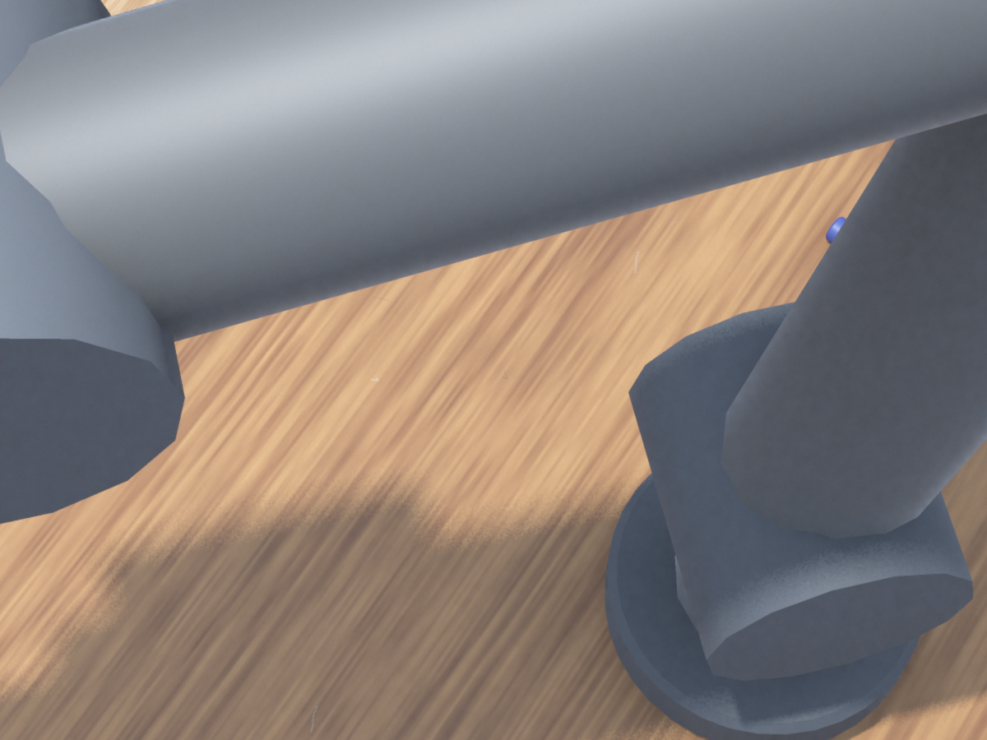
### Can you tell how far the point at column 529, row 636 is from the camera? Answer in cm. Round it. Answer in a sentence.
The point at column 529, row 636 appears at a camera distance of 97 centimetres.

### Find the distance between the point at column 873, row 148 and the camera. Answer in cm. Round it. Answer in a sentence.
Measured from the camera, the point at column 873, row 148 is 109 centimetres away.

### Out of the point at column 792, row 705 and the point at column 269, row 20, which one is the farther away? Answer in a sentence.
Of the point at column 792, row 705 and the point at column 269, row 20, the camera is farther from the point at column 792, row 705.

